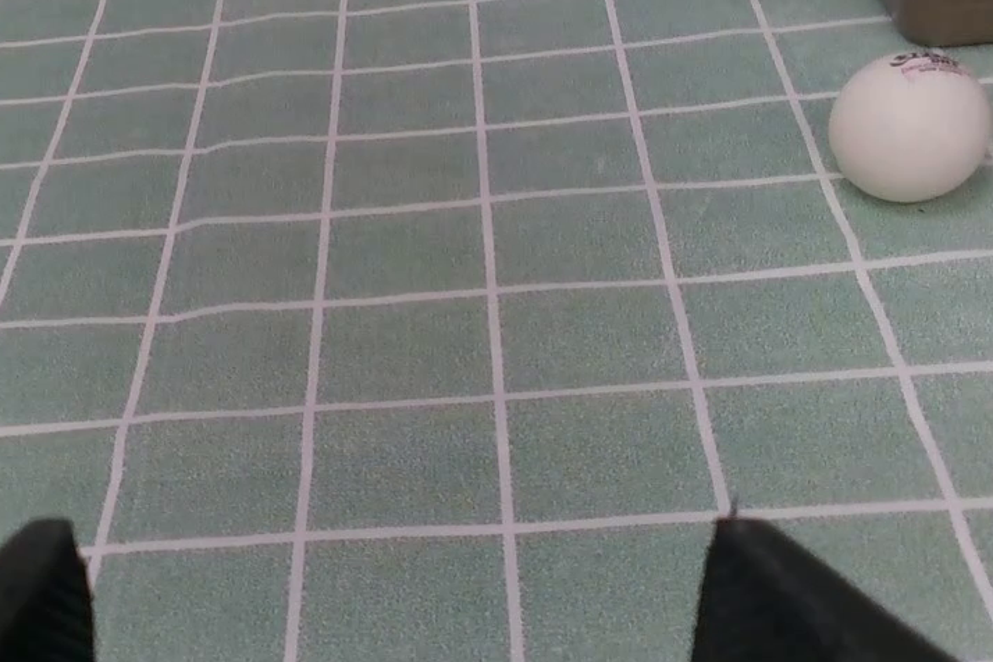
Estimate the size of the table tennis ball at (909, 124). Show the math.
Physical size ~ 3.9 cm
Edge pixels: (887, 57), (933, 196)
Size in the image = sqrt((933 - 887)**2 + (196 - 57)**2) = 146 px
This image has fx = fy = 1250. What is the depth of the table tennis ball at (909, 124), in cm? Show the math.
Distance = focal length * physical size / size in the image = 1250 * 3.9 / 146 = 33.4 cm
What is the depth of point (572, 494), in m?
0.291
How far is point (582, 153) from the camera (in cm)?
38.4
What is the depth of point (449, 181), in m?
0.382
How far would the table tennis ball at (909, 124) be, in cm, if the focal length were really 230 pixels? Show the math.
Distance = focal length * physical size / size in the image = 230 * 3.9 / 146 = 6.1 cm
